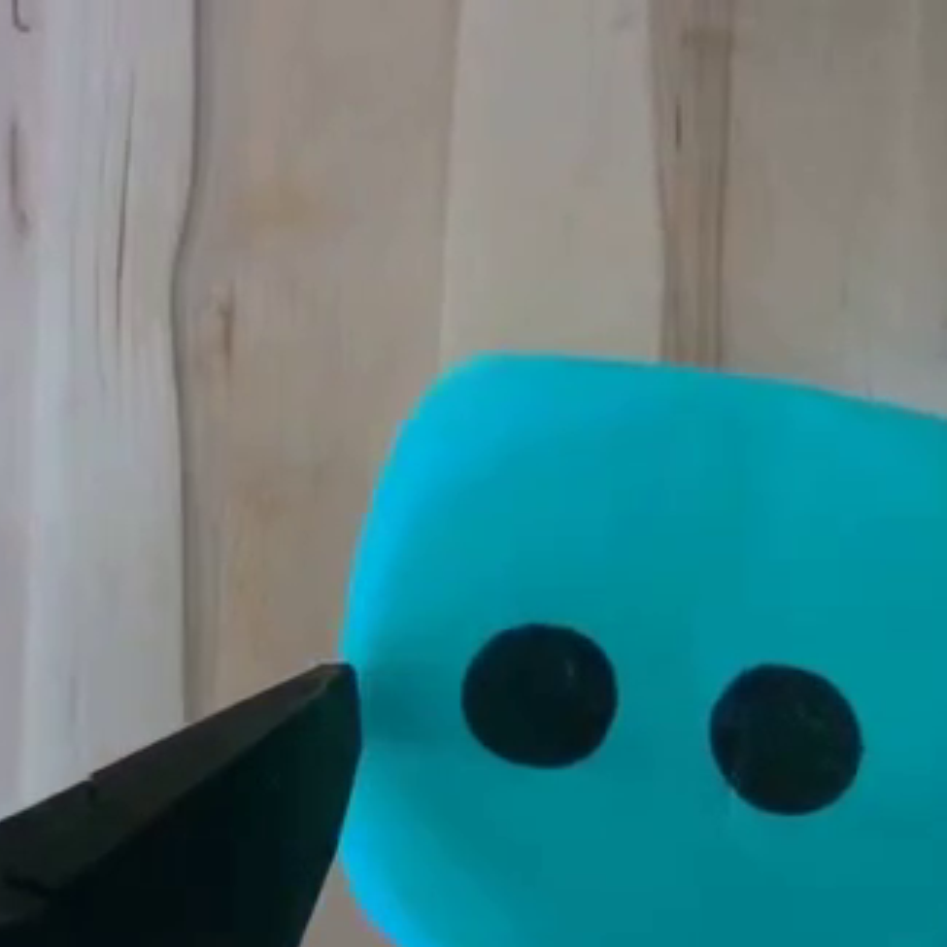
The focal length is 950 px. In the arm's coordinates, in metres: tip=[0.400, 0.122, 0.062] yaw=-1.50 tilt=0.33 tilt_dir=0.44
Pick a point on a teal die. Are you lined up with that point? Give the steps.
Teal die: pixel (694, 598)
Spot straight below the gripper: (701, 697)
Gap right in the image ≈ -0.001 m
Gap up in the image ≈ 0.011 m
Image right, in the arm's axes = (cos(yaw), sin(yaw)) = (cos(-1.50), sin(-1.50)) = (0.071, -0.997)
Image up, in the arm's axes = (-sin(yaw), cos(yaw)) = (0.997, 0.071)
Move = gap right × image right + gap up × image up = -0.001 × (0.071, -0.997) + 0.011 × (0.997, 0.071) = (0.011, 0.002) m
New position = tip + move = (0.400, 0.122) + (0.011, 0.002) = (0.411, 0.124) m
Distance to move = √(0.011² + 0.002²) = 0.011 m
Lined up (within 0.02 m)? 0.011 < 0.02, so yes
